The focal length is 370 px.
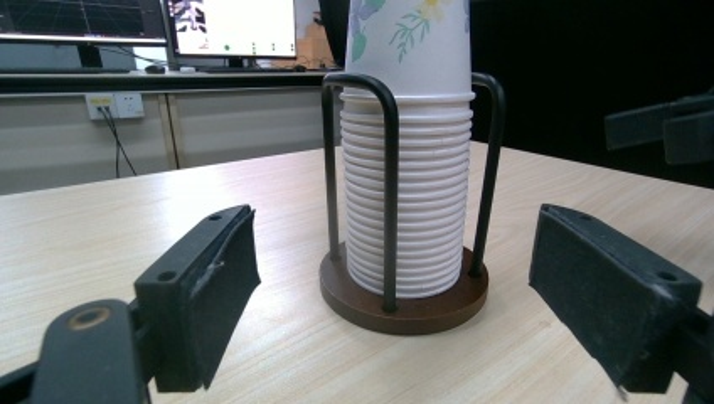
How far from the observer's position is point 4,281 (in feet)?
0.775

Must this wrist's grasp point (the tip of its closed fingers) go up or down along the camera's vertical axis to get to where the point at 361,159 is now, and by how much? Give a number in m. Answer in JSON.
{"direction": "up", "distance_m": 0.030}

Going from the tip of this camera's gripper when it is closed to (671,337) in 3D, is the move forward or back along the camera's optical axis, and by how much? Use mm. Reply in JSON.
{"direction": "back", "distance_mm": 52}

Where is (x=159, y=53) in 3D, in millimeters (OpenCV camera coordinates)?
(-912, -687, 1668)

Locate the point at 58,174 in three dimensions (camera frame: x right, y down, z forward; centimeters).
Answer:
(-103.6, -9.7, 125.4)

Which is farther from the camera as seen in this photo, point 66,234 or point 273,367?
point 66,234

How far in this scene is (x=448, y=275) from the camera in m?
0.210

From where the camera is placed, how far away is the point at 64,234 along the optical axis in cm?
30.0

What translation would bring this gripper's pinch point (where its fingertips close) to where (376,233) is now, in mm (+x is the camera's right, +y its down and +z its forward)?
(1, 9, 82)

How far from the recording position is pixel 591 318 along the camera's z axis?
0.244 feet

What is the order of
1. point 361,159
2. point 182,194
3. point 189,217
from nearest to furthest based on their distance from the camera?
point 361,159
point 189,217
point 182,194

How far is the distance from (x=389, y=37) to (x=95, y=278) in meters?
0.238

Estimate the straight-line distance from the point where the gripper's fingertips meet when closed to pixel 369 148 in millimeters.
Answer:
78

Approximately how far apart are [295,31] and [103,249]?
186.7 cm

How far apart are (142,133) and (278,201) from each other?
1265mm

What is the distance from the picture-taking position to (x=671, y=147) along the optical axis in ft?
0.626

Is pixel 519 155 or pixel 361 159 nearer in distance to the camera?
pixel 361 159

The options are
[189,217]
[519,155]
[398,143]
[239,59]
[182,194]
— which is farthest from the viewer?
[239,59]

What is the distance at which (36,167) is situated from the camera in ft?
3.985

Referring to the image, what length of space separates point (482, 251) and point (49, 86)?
1.394 meters

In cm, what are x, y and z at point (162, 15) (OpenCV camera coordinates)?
(-85.5, -81.8, 159.0)

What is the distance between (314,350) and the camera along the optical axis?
0.183 metres

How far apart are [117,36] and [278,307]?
1791 mm

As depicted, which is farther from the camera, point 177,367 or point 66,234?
point 66,234

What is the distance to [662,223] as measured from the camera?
0.333 meters

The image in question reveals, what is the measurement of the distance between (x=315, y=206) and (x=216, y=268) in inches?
11.72

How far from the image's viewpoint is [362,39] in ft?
0.569
